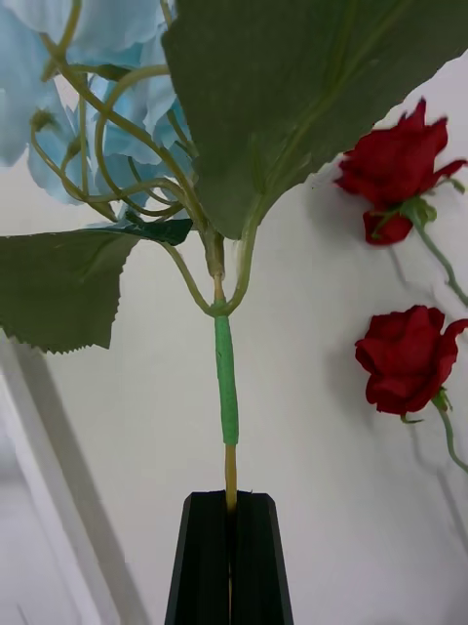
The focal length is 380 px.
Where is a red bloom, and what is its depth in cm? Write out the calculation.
Pixel: (409, 361)
Endpoints: (384, 411), (422, 305)
Apparent span = √((422 - 384)² + (411 - 305)²) = 113 px
Physical span ≈ 8.5 cm
Distance from the camera = focal length · physical span / apparent span = 380 · 8.5 / 113 = 28.6 cm
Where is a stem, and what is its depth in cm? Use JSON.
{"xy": [448, 431], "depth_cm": 33.5}
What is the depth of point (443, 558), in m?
0.337
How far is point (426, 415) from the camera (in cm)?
33.4
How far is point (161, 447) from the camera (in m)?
0.322
